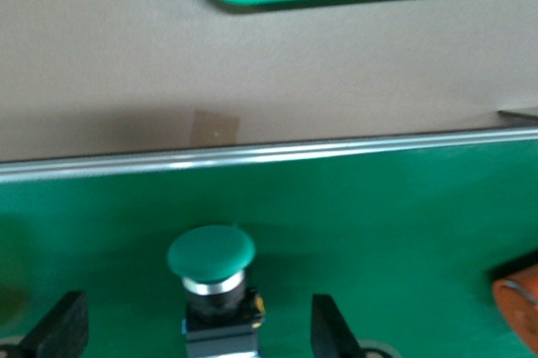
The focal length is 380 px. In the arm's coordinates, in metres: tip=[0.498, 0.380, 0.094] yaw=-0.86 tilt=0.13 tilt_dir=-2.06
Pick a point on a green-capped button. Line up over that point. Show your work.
Green-capped button: pixel (211, 252)
Going straight down, the gripper lands at: (202, 296)
Offset right in the image ≈ 0.004 m
Offset up in the image ≈ 0.015 m
Image right, in the arm's axes = (cos(yaw), sin(yaw)) = (cos(-0.86), sin(-0.86)) = (0.652, -0.758)
Image up, in the arm's axes = (-sin(yaw), cos(yaw)) = (0.758, 0.652)
Move = offset right · image right + offset up · image up = 0.004 · (0.652, -0.758) + 0.015 · (0.758, 0.652) = (0.014, 0.007) m
Goal = tip + move = (0.498, 0.380) + (0.014, 0.007) = (0.512, 0.387) m
Distance to move = √(0.014² + 0.007²) = 0.016 m
Lined up before moving (within 0.02 m)? 0.016 < 0.02, so yes
